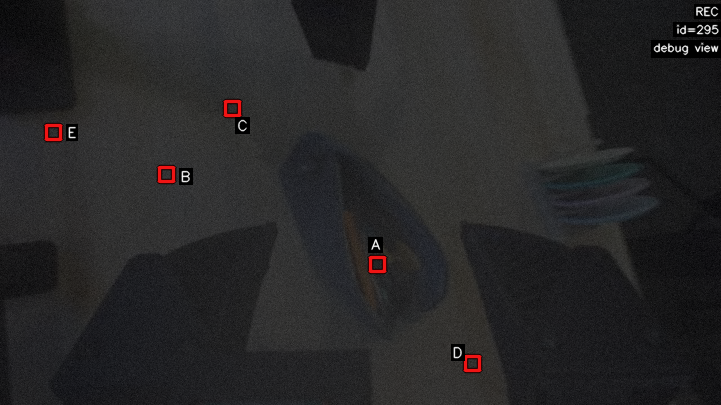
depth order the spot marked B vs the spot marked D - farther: The spot marked D
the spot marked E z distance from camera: 40 cm
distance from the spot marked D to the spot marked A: 18 cm
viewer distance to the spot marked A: 46 cm
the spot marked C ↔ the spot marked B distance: 10 cm
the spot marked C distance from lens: 47 cm
